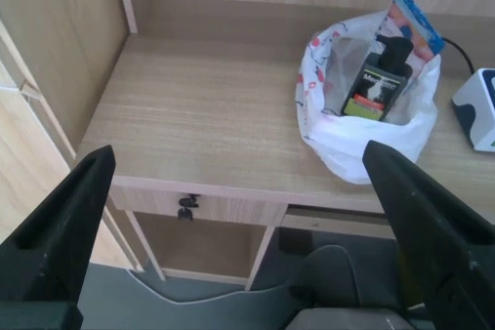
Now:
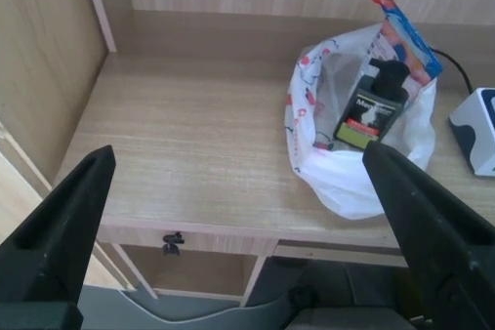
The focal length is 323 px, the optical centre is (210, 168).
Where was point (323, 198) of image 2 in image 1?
[330, 164]
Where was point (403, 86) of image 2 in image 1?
[407, 62]
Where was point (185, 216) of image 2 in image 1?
[200, 178]
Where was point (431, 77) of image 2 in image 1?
[434, 53]
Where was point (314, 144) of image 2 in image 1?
[323, 111]
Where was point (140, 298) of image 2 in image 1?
[148, 279]
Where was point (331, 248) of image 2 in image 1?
[336, 218]
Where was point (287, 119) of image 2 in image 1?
[298, 94]
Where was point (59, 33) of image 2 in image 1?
[88, 9]
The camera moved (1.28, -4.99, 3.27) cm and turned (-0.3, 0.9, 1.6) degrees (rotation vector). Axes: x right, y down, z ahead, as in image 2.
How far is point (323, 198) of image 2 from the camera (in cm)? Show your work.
Match in image 1: (330, 164)
Lens distortion: small
Corrected for the turn = (330, 164) rotated by (0.3, -0.9, -1.6) degrees = (324, 159)
Shift in y = 159 - 198 = -39 px
Pixels from centre = 159 - 168 = -9 px
Depth = (focal length * move down - pixels from centre * move ahead) / shift = (323 * (-4.99) - (-9) * 3.27) / (-39) = (-1611.77 - (-29.43)) / (-39) = -1582.34 / (-39) = 40.6 cm
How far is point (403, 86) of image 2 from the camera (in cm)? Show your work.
Match in image 1: (407, 62)
Lens distortion: small
Corrected for the turn = (407, 62) rotated by (0.3, -0.9, -1.6) degrees = (397, 56)
Shift in y = 56 - 86 = -30 px
Pixels from centre = 56 - 168 = -112 px
Depth = (focal length * move down - pixels from centre * move ahead) / shift = (323 * (-4.99) - (-112) * 3.27) / (-30) = (-1611.77 - (-366.24)) / (-30) = -1245.53 / (-30) = 41.5 cm
